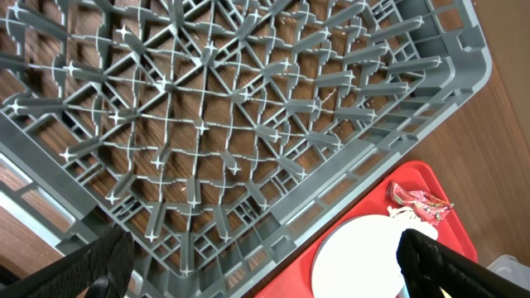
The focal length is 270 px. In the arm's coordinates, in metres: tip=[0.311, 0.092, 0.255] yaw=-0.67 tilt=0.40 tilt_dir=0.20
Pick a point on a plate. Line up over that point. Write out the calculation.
Plate: at (359, 261)
Spot straight below the gripper: (210, 145)
Offset right in the image ≈ 0.235 m
Offset up in the image ≈ -0.200 m
Image right, in the arm's axes = (cos(yaw), sin(yaw)) = (cos(-0.67), sin(-0.67)) = (0.784, -0.621)
Image up, in the arm's axes = (-sin(yaw), cos(yaw)) = (0.621, 0.784)
Move = offset right · image right + offset up · image up = 0.235 · (0.784, -0.621) + (-0.200) · (0.621, 0.784) = (0.060, -0.303) m
Goal = tip + move = (0.311, 0.092) + (0.060, -0.303) = (0.371, -0.211) m
Length of the move = √(0.060² + (-0.303)²) = 0.309 m
Lined up before the move (within 0.02 m)? 0.309 ≥ 0.02, so no
